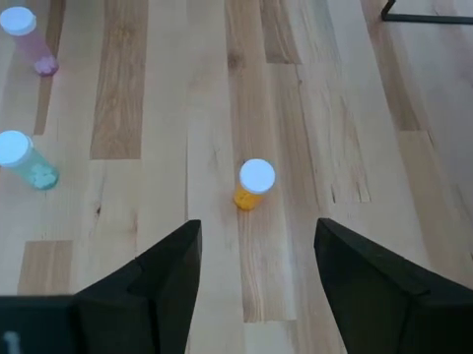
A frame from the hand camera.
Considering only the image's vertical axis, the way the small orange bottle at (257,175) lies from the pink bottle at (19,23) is down.
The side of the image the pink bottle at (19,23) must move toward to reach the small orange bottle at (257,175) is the right.
